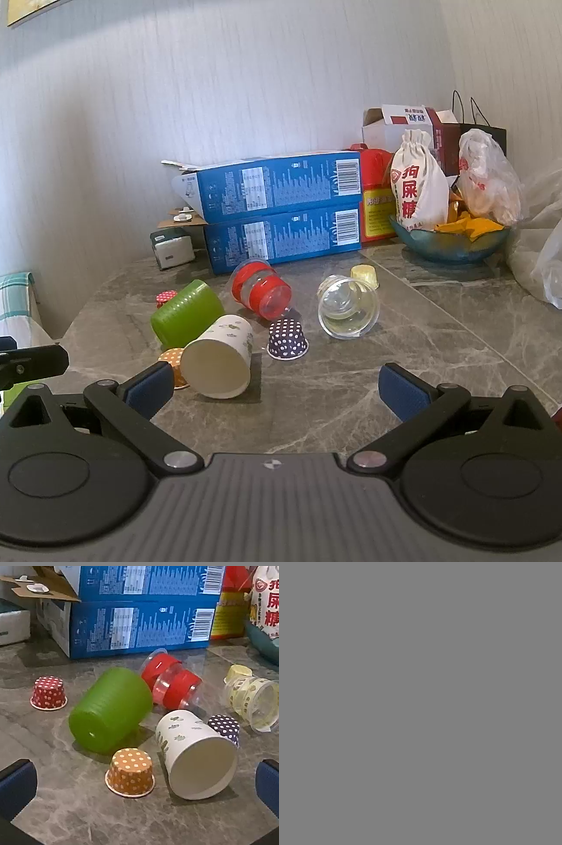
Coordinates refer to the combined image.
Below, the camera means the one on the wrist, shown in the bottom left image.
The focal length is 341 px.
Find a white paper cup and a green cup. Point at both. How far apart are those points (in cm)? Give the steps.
White paper cup: pixel (192, 755), depth ≈ 29.5 cm
Green cup: pixel (109, 710), depth ≈ 35.0 cm
Gap across the image ≈ 8.7 cm
Depth gap = 35.0 - 29.5 = 5.5 cm
Distance = √(gap across the image² + depth gap²) = √(8.7² + 5.5²) = 10.3 cm
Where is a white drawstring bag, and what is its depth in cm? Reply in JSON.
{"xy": [274, 601], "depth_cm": 62.0}
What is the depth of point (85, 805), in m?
0.295
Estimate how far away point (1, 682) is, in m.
0.479
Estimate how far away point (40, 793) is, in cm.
30.0
